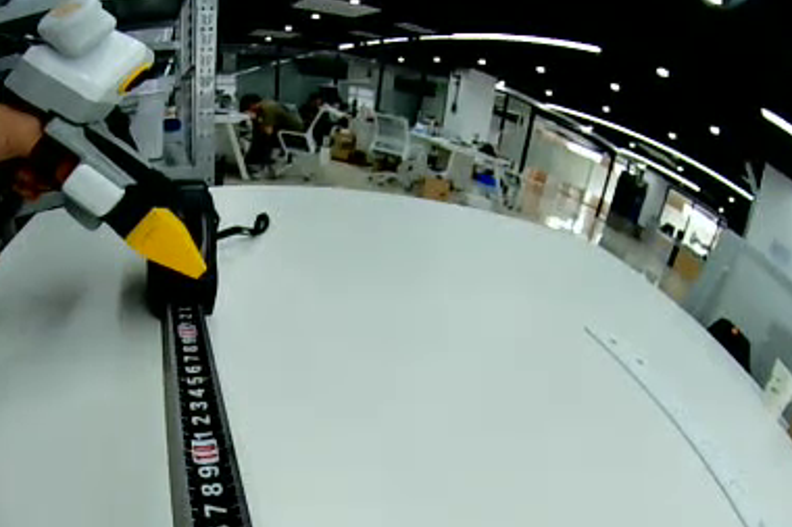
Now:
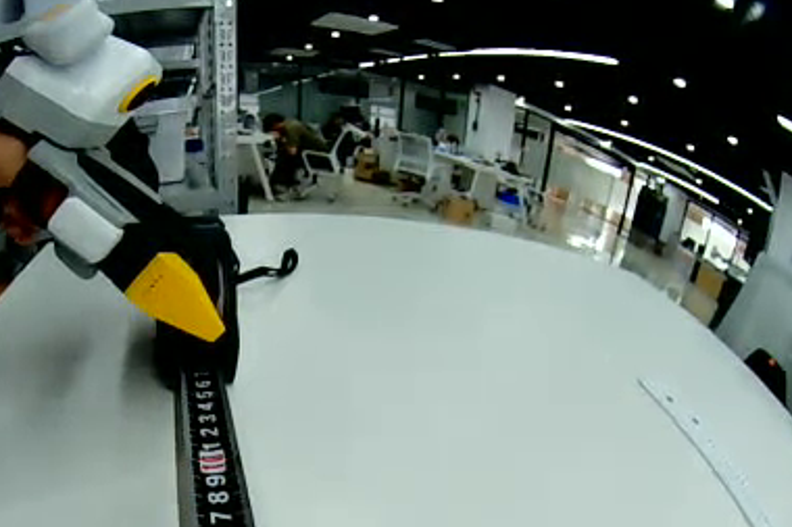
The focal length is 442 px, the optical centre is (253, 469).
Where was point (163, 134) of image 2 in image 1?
[143, 114]
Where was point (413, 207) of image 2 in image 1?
[389, 186]
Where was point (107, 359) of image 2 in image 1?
[102, 301]
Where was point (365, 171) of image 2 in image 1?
[341, 151]
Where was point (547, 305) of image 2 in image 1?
[502, 265]
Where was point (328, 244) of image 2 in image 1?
[299, 211]
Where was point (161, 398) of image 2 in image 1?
[150, 327]
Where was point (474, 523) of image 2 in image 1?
[420, 418]
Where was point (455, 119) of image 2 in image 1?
[434, 101]
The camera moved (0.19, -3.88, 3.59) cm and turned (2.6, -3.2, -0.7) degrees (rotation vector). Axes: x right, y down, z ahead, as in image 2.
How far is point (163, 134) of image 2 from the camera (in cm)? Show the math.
Same point in image 1: (143, 114)
Lens distortion: too large to triangulate
Depth ≈ 88.6 cm
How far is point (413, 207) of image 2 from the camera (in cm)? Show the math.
Same point in image 1: (389, 186)
Lens distortion: too large to triangulate
Depth ≈ 346.8 cm
